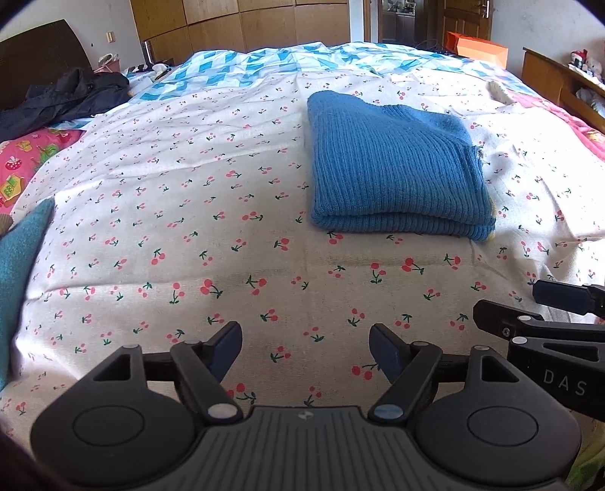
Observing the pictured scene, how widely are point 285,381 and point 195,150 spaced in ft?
1.083

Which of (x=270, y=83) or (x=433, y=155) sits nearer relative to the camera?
(x=433, y=155)

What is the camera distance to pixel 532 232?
0.219m

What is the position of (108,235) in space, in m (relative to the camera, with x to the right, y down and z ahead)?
(-0.212, -0.029, 0.250)

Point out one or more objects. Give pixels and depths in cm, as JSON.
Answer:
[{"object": "blue sweater", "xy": [393, 166], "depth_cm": 21.5}, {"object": "cherry-print sheet", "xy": [188, 211], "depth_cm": 26.2}]

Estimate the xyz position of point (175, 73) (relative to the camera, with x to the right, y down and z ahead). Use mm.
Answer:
(-527, -767, 867)

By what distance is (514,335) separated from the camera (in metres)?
0.109

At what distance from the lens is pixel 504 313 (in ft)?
0.402

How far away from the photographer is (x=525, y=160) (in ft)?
0.878

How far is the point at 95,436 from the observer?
4.1cm

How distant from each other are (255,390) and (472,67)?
107.1cm

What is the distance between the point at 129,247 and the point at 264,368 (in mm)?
184

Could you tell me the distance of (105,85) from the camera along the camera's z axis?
61.1 cm

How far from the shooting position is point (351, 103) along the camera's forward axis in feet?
1.022

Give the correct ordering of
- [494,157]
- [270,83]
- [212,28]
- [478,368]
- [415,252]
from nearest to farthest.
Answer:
[478,368]
[415,252]
[494,157]
[270,83]
[212,28]

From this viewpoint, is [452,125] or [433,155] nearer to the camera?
[433,155]

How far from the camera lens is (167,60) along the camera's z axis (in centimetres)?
127.7

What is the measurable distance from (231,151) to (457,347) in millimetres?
330
